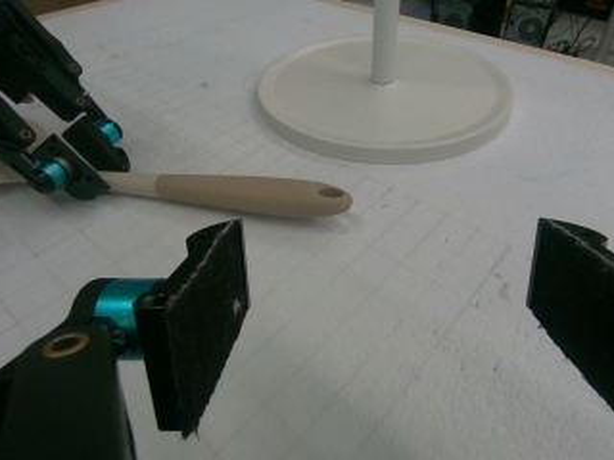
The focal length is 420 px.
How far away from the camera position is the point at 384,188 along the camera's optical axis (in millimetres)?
255

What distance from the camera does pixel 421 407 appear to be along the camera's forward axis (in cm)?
15.8

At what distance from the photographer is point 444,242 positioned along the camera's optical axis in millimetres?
219

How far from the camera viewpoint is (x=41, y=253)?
0.237m

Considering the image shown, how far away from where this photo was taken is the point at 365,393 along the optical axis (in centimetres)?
16.4

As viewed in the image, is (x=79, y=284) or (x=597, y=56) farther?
(x=597, y=56)

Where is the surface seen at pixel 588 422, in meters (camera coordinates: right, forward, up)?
(0.106, 0.146, -0.073)

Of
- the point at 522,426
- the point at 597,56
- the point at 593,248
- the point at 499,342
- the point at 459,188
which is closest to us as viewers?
the point at 593,248

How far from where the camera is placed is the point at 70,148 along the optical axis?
24.7 centimetres

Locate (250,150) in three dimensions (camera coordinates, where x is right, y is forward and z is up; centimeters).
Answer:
(-3.9, 29.8, 5.6)

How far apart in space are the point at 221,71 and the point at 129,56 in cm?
11.0

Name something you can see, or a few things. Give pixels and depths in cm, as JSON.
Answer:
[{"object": "spatula handle", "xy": [235, 194], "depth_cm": 24.1}]

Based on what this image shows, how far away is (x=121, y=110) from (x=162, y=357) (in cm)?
33.5

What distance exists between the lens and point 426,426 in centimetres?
15.2

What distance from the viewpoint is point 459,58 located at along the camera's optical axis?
0.361m

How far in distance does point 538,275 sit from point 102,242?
0.221 meters

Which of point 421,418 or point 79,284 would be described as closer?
point 421,418

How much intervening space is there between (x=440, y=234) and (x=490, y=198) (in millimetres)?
47
